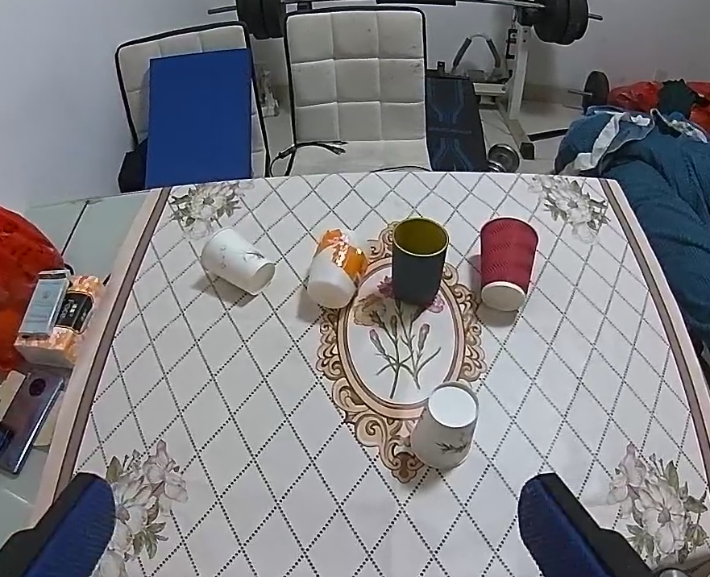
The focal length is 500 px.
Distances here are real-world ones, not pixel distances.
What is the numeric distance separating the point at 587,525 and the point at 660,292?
759mm

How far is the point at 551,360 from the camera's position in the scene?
0.617 metres

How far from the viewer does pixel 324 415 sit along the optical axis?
574mm

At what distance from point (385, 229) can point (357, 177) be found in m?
0.146

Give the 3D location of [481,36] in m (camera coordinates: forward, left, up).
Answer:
(2.237, -0.660, 1.288)

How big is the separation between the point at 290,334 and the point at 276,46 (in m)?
1.907

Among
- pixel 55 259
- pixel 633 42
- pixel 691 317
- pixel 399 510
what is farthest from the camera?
pixel 633 42

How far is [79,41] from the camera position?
1013 millimetres

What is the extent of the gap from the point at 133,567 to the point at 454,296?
0.545m

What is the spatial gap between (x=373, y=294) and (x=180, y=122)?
0.890 meters

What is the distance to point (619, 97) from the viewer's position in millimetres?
2171

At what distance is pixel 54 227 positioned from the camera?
0.837 meters

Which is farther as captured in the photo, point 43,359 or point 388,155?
point 388,155

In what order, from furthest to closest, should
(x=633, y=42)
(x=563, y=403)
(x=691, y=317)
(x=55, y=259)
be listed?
(x=633, y=42) → (x=691, y=317) → (x=55, y=259) → (x=563, y=403)

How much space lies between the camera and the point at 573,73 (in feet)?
7.876

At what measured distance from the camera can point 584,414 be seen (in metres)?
0.564

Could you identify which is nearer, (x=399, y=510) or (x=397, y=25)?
(x=399, y=510)

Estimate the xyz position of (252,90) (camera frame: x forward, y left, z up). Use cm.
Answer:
(128.2, 27.4, 55.6)

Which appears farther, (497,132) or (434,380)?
(497,132)

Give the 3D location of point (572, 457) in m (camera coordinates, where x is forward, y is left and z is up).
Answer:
(0.526, -0.264, -0.195)

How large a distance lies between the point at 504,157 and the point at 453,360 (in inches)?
64.22

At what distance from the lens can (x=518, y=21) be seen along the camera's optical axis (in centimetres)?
198.6

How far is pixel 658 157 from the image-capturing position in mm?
1548
